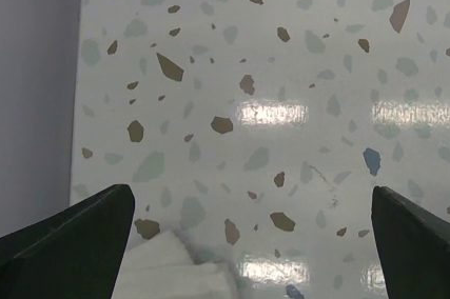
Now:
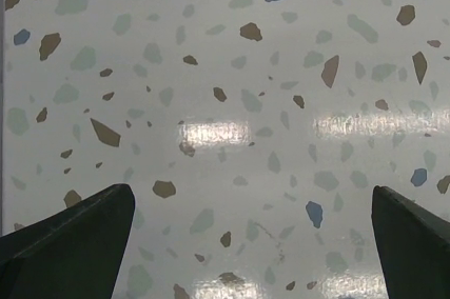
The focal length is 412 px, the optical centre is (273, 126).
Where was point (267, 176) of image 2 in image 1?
[325, 119]
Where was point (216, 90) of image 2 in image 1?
[280, 30]
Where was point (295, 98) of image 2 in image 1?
[360, 41]
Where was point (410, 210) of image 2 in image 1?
on the gripper
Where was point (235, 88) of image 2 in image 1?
[299, 29]
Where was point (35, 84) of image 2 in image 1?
[108, 18]
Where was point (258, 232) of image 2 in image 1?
[313, 174]
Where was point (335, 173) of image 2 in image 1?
[397, 121]
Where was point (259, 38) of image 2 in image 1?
out of view
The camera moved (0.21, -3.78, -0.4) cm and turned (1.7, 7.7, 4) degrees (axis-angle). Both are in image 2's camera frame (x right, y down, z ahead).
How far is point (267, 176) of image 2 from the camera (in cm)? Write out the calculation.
Same point in image 1: (325, 119)
Lens distortion: small
Without the rotation = (325, 119) rotated by (-1.7, -7.7, -4) degrees = (269, 130)
Parallax in y = 130 - 176 = -46 px
Pixels from centre = 130 - 126 = 4 px
Depth = (focal length * move down - pixels from centre * move ahead) / parallax = (412 * (-3.78) - 4 * (-0.4)) / (-46) = (-1557.36 - (-1.6)) / (-46) = -1555.76 / (-46) = 33.8 cm
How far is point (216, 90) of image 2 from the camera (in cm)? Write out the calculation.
Same point in image 1: (280, 30)
Lens distortion: small
Without the rotation = (280, 30) rotated by (-1.7, -7.7, -4) degrees = (218, 44)
Parallax in y = 44 - 90 = -46 px
Pixels from centre = 44 - 126 = -82 px
Depth = (focal length * move down - pixels from centre * move ahead) / parallax = (412 * (-3.78) - (-82) * (-0.4)) / (-46) = (-1557.36 - 32.8) / (-46) = -1590.16 / (-46) = 34.6 cm
